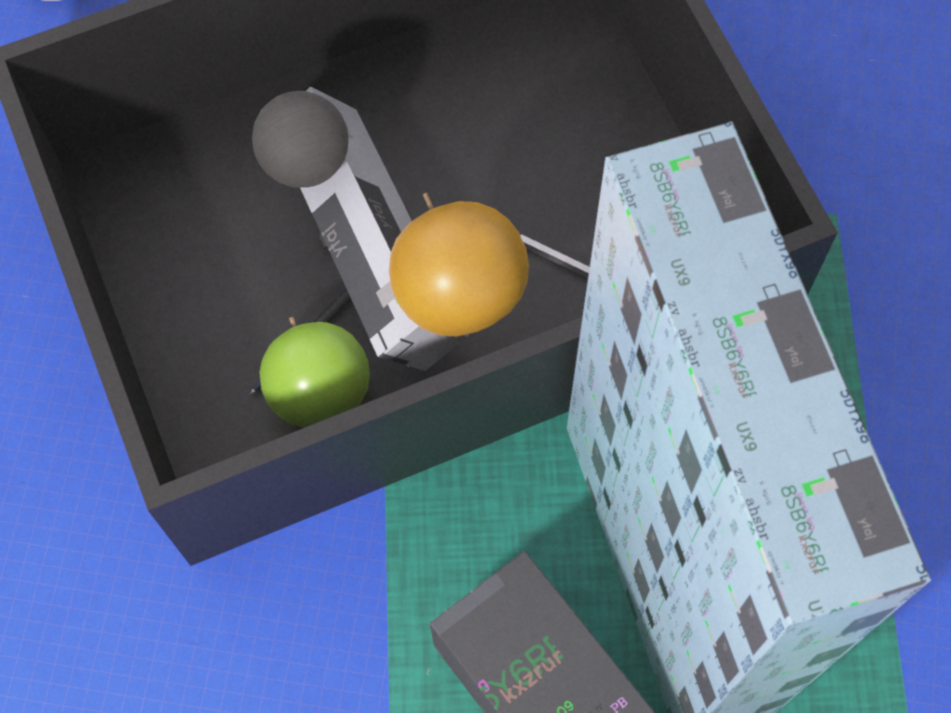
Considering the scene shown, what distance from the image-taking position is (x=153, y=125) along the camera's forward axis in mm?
996

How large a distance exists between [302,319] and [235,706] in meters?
0.238

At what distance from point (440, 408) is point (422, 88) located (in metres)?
0.275

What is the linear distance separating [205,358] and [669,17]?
354 mm

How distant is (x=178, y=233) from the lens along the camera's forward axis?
3.171 ft

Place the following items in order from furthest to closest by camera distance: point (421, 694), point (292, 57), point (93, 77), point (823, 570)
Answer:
point (292, 57) > point (93, 77) > point (421, 694) > point (823, 570)

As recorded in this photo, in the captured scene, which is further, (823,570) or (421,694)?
(421,694)

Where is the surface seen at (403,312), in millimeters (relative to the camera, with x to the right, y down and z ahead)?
(-41, -25, 864)

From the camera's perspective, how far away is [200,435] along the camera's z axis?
3.006ft

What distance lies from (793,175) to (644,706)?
0.302 meters

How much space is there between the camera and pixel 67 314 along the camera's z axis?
3.118ft

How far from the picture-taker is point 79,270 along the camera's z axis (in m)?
0.828

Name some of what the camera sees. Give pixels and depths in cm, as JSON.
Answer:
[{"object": "ball", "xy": [300, 139], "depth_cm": 86.8}]

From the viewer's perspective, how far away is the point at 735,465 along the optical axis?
21.96 inches

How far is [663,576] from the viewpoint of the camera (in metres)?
0.748

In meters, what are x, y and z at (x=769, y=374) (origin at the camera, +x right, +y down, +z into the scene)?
(0.111, 0.007, 0.571)

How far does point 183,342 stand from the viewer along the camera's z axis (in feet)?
3.080

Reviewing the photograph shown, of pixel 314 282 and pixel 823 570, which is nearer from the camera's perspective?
pixel 823 570
